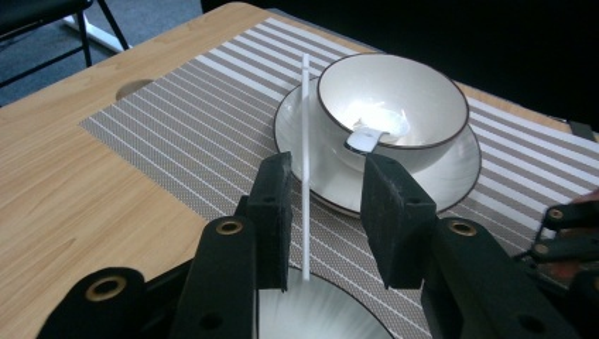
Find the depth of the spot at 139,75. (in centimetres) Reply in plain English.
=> The spot at 139,75 has a depth from the camera of 35.2 centimetres.
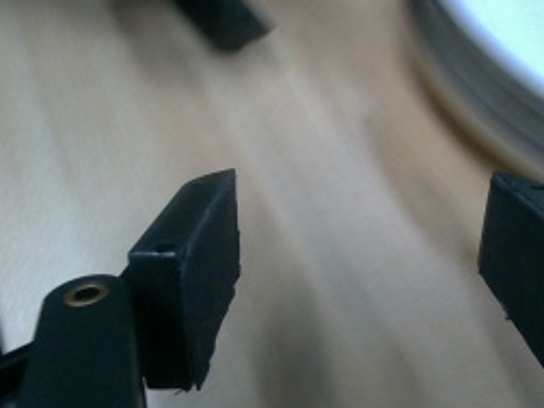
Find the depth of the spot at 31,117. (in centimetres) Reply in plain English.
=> The spot at 31,117 has a depth from the camera of 16.8 centimetres.
